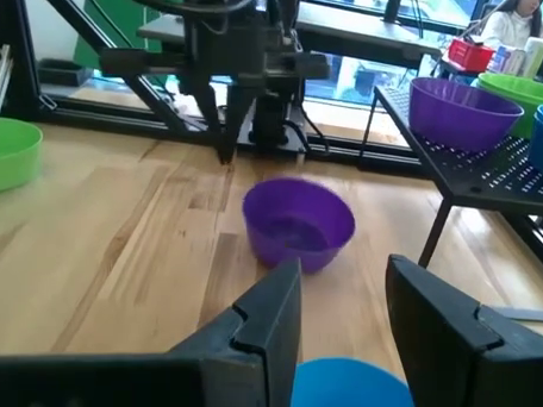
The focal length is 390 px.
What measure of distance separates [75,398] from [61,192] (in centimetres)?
48.8

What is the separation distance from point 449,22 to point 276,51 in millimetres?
3264

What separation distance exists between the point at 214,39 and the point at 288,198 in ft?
0.691

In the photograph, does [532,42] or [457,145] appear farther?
[532,42]

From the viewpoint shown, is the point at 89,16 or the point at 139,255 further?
the point at 89,16

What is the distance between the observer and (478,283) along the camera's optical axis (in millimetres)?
412

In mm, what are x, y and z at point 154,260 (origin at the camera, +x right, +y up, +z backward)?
(-113, -55, -391)

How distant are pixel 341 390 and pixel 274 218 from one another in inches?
8.85

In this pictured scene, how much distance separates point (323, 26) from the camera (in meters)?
0.976

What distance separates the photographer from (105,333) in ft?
1.028

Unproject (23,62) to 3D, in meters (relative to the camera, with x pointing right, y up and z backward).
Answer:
(-0.345, 0.197, -0.576)

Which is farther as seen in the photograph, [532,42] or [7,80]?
[532,42]

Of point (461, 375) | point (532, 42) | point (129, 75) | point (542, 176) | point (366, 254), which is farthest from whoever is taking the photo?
point (532, 42)

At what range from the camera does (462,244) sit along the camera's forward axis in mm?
473

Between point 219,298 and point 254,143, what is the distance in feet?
1.056

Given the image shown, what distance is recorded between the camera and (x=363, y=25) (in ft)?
3.711

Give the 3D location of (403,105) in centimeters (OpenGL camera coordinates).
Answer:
(17.0, 12.7, -48.5)

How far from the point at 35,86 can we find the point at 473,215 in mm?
667

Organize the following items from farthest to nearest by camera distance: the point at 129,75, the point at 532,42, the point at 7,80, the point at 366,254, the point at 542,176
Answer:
the point at 532,42
the point at 7,80
the point at 366,254
the point at 542,176
the point at 129,75

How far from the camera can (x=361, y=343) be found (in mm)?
327

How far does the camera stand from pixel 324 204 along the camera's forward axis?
1.447 ft

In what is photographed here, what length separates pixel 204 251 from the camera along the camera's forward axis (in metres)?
0.409

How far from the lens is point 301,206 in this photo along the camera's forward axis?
17.85 inches
